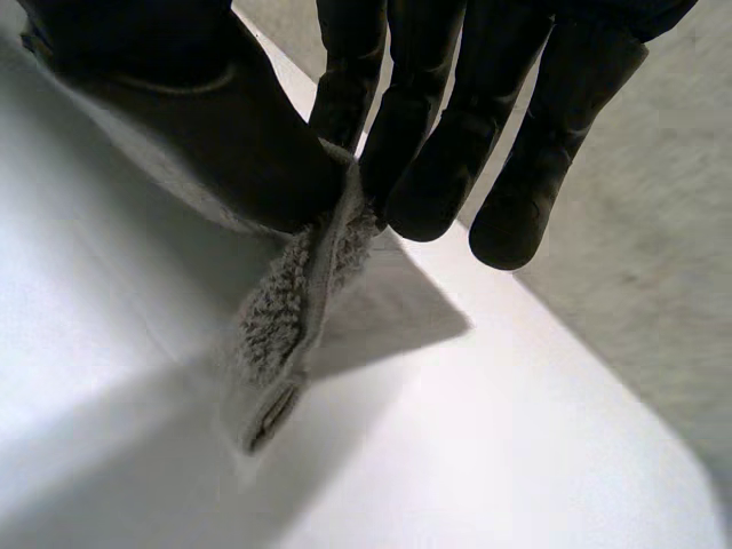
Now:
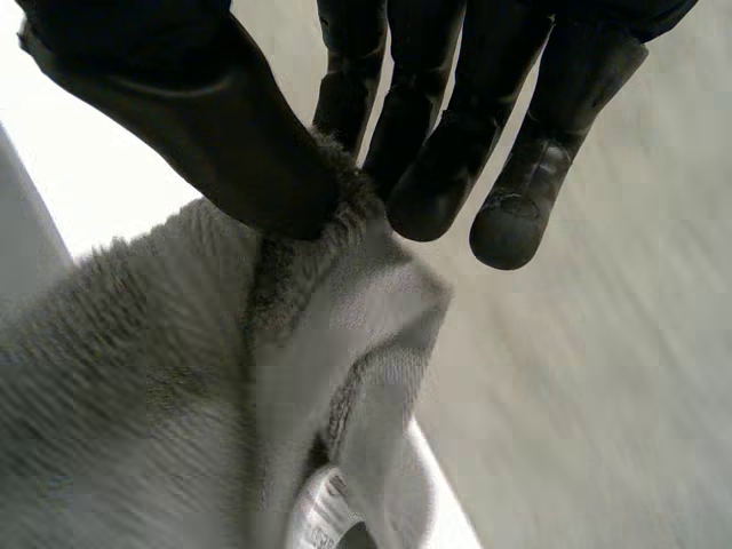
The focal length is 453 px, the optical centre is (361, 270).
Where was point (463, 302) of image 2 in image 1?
[579, 210]
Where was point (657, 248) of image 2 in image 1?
out of view
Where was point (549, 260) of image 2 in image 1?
[652, 145]
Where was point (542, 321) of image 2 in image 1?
[662, 204]
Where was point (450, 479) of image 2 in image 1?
[612, 373]
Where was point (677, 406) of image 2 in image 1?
out of view
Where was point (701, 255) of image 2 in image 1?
out of view
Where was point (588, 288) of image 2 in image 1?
[700, 159]
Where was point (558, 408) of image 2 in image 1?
[702, 278]
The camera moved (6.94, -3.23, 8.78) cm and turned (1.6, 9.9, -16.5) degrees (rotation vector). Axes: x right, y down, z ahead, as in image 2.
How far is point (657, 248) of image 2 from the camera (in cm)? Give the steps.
Same point in image 1: out of view, so can't triangulate
Depth ≈ 49.3 cm
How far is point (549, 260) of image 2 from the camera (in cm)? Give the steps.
Same point in image 1: (652, 145)
Lens distortion: small
Without the rotation = (652, 145) rotated by (-1.6, -9.9, 16.5) degrees = (570, 238)
Shift in y = 238 − 260 = -22 px
Pixels from centre = 238 − 270 = -32 px
Depth = (focal length × move down − pixels from centre × move ahead) ÷ shift = (453 × (-3.23) − (-32) × 8.78) ÷ (-22) = (-1463.19 − (-280.96)) ÷ (-22) = -1182.23 ÷ (-22) = 53.7 cm
